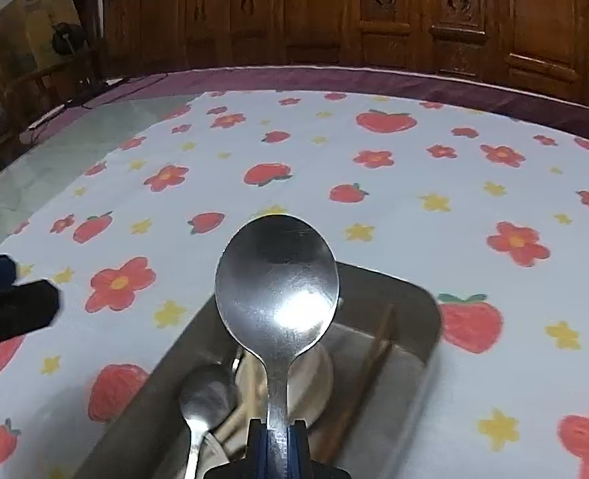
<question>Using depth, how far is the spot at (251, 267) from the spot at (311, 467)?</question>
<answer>7.3 centimetres</answer>
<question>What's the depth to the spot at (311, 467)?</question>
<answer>9.0 centimetres</answer>
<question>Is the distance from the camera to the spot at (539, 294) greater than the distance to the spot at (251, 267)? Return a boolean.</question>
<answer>True</answer>
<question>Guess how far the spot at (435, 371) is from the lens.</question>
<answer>23.0 centimetres</answer>
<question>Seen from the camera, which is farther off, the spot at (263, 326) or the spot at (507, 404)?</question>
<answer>The spot at (507, 404)</answer>
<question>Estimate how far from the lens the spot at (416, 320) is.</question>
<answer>22.0 centimetres</answer>
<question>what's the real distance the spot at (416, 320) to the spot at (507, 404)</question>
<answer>7.7 centimetres</answer>
